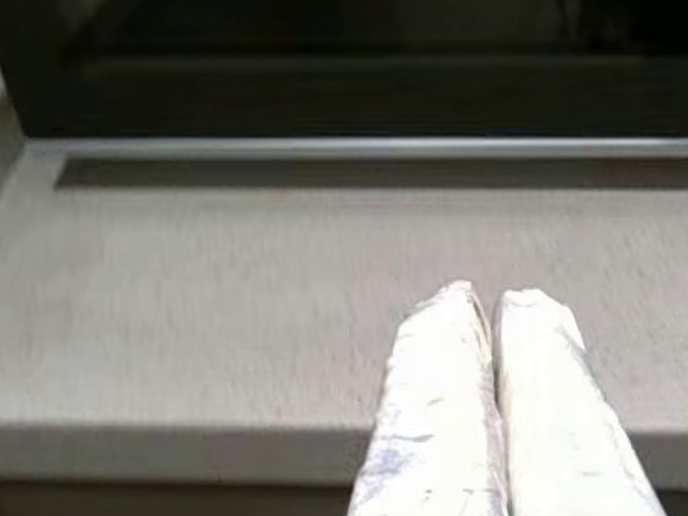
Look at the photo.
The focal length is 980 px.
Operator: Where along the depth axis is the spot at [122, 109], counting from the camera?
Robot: 54.8 cm
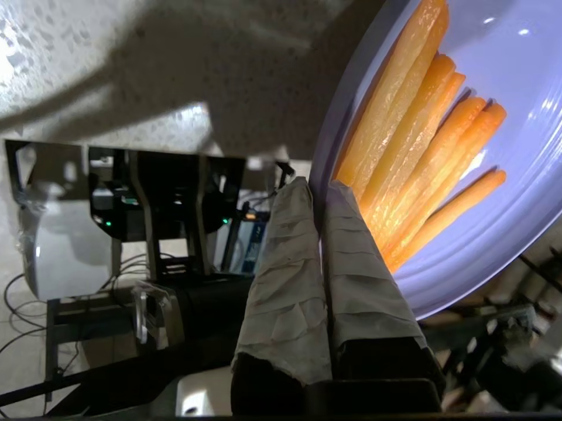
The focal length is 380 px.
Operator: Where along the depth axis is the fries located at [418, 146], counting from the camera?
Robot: 16.8 cm
